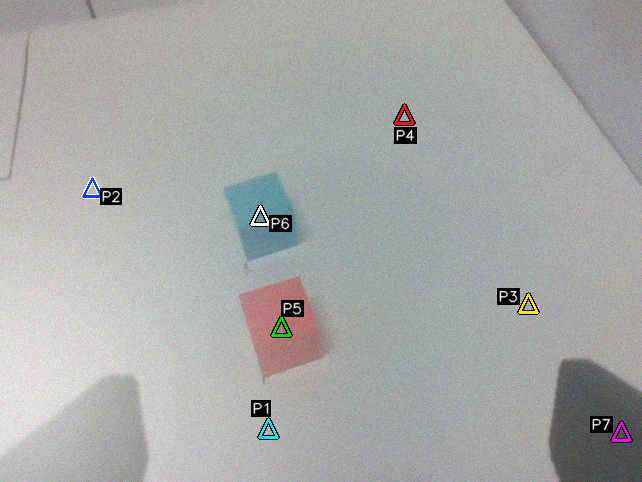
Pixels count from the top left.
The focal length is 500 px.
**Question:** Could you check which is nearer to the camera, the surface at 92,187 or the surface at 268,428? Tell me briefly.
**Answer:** Should be the surface at 268,428.

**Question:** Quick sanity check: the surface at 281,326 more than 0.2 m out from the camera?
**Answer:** Yep

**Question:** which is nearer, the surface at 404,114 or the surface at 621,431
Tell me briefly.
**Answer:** Pretty sure it's the surface at 621,431.

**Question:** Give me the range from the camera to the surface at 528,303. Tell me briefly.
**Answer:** I'd estimate 0.349 m.

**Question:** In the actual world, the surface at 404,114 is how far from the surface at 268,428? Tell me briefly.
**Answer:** Close to 0.294 m.

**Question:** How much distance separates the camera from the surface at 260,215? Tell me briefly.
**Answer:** The surface at 260,215 sits about 0.354 m away.

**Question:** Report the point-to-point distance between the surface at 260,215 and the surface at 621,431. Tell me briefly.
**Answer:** Around 0.284 m.

